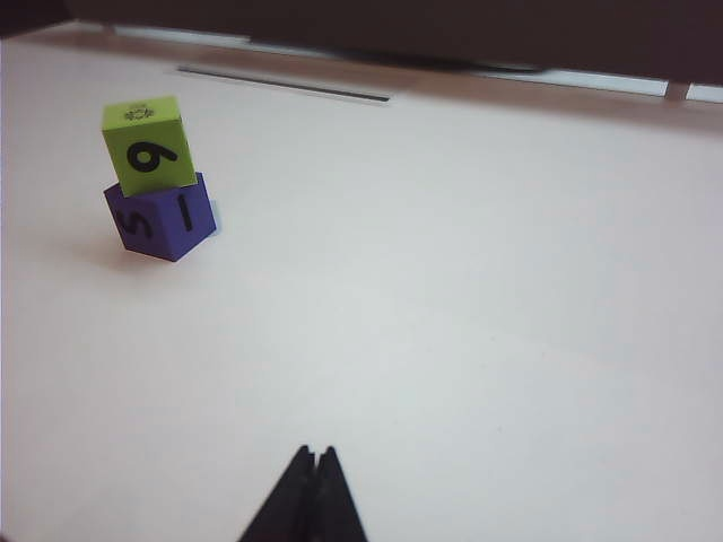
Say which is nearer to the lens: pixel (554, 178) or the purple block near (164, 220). The purple block near (164, 220) is closer.
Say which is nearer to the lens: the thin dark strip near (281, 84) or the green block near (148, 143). The green block is in front.
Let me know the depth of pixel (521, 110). Roughly 613 mm.
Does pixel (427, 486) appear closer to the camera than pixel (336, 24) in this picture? yes
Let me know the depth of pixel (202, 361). It's roughly 302 mm from the lens.
